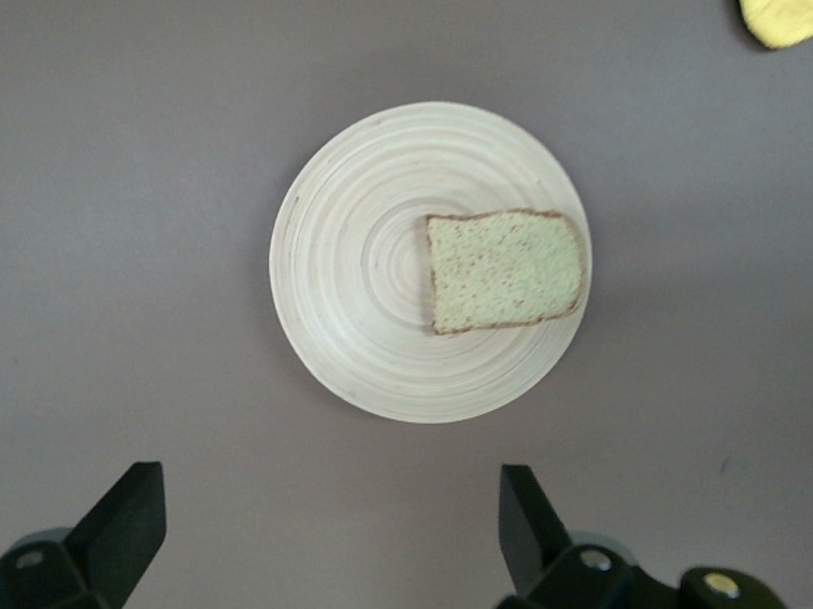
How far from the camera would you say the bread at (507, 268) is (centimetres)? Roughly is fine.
53 centimetres
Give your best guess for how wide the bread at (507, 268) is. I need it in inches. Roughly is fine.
6 inches
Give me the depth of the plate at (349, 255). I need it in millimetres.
558 millimetres
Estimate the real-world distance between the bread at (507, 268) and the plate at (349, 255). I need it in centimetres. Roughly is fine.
15 centimetres
